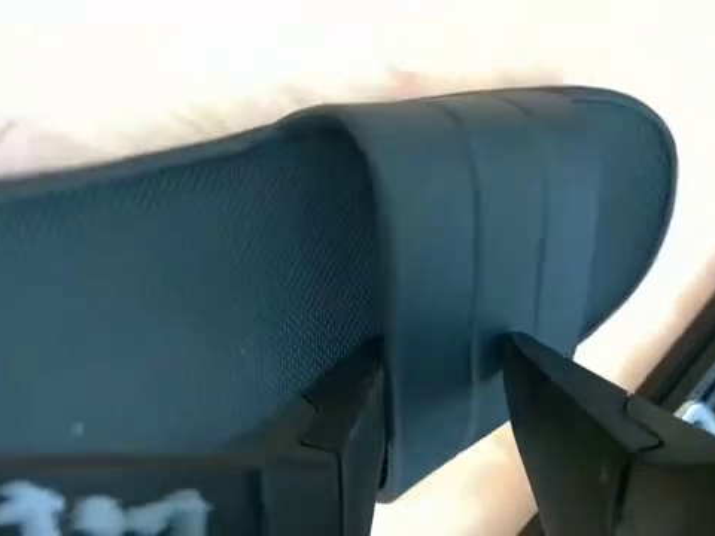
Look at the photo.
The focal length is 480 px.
1. In the wrist camera's image, what's the vertical gap between the black slide near (155, 285) and the gripper's pointing direction?
7 mm up.
2. how far is the black slide near (155, 285) in front of gripper along the direction its pointing
22 mm.
3. lateral offset of the black slide near (155, 285) from the gripper fingers?
75 mm to the left.
